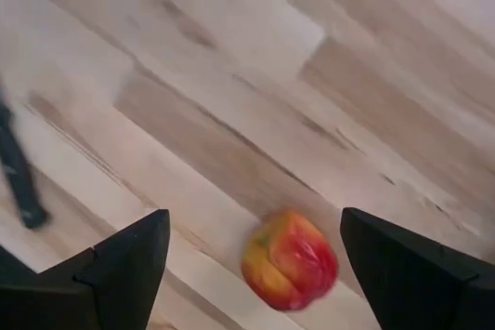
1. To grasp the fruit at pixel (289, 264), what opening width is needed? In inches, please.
To grasp the fruit at pixel (289, 264), the gripper must open about 2.2in.
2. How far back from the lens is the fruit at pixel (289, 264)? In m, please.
The z-distance from the camera to the fruit at pixel (289, 264) is 0.180m.
